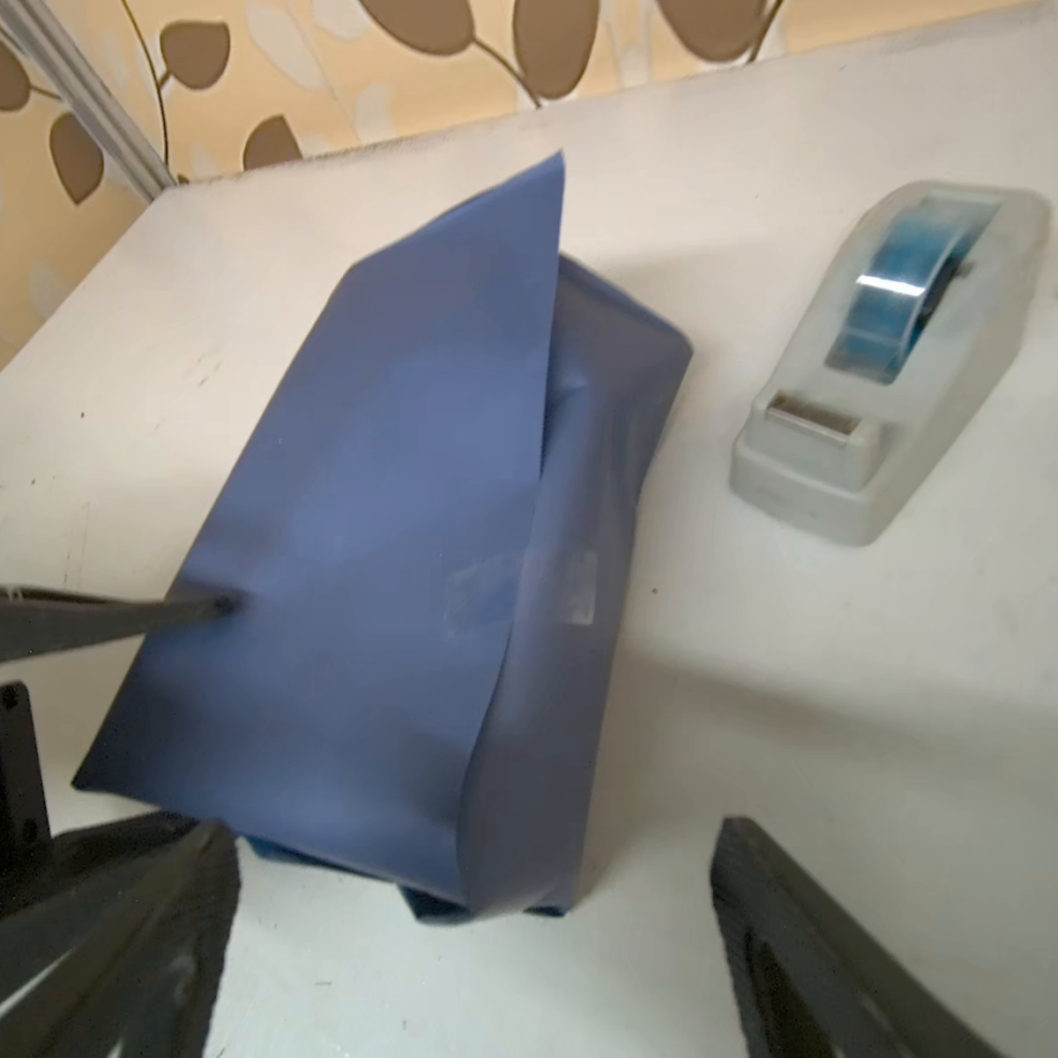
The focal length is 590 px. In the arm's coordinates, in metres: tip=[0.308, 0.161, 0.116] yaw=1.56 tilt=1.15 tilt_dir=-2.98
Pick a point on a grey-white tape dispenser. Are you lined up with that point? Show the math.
Grey-white tape dispenser: at (894, 368)
Going straight down, the gripper lands at: (599, 926)
Error right in the picture ≈ 0.121 m
Error up in the picture ≈ 0.135 m
Picture right, in the arm's axes = (cos(yaw), sin(yaw)) = (cos(1.56), sin(1.56)) = (0.011, 1.000)
Picture up, in the arm's axes = (-sin(yaw), cos(yaw)) = (-1.000, 0.011)
Move = error right * picture right + error up * picture up = 0.121 * (0.011, 1.000) + 0.135 * (-1.000, 0.011) = (-0.134, 0.122) m
Target = tip + move = (0.308, 0.161) + (-0.134, 0.122) = (0.174, 0.283) m
Distance to move = sqrt((-0.134)^2 + 0.122^2) = 0.181 m
Lined up (within 0.02 m)? 0.181 >= 0.02, so no
